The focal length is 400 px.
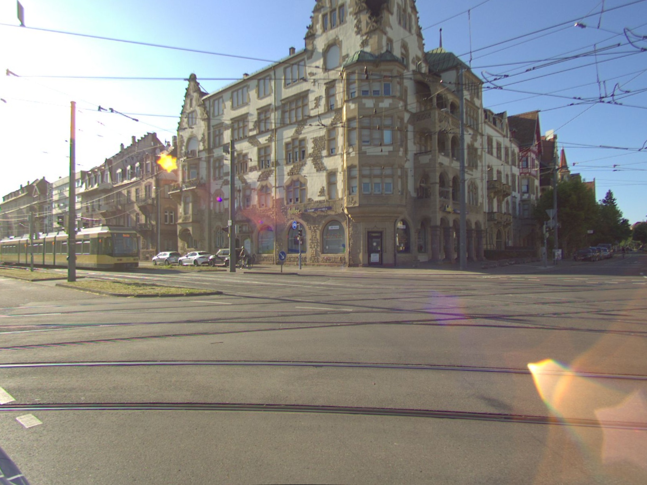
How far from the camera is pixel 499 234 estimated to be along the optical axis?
52757 mm

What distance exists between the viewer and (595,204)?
52474mm

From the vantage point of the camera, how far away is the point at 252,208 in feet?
130

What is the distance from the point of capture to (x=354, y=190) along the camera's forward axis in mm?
30864

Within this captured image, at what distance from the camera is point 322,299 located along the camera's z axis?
11.3 meters

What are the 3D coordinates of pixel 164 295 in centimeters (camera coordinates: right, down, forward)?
(-491, 161, 1224)

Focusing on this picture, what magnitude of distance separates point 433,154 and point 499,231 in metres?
24.3

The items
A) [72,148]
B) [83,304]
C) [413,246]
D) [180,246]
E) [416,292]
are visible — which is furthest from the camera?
[180,246]

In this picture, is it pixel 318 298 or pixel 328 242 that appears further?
pixel 328 242

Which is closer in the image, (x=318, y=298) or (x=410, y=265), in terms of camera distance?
(x=318, y=298)

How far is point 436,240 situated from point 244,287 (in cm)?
2234

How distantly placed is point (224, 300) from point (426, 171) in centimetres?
2897

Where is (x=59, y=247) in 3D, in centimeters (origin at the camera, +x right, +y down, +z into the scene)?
(-2392, 48, 3529)

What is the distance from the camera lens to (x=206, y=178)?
44.7 meters

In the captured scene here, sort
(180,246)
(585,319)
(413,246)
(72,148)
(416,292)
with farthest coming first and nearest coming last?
(180,246)
(413,246)
(72,148)
(416,292)
(585,319)

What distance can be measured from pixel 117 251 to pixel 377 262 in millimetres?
19118

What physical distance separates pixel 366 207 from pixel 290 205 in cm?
858

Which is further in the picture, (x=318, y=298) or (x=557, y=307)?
(x=318, y=298)

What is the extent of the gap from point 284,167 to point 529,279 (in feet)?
81.1

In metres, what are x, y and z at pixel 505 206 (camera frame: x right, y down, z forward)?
(23.60, -4.56, 53.74)

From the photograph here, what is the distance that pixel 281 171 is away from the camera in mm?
37162

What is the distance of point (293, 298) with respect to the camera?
1168cm

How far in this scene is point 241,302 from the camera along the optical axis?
10.6 m
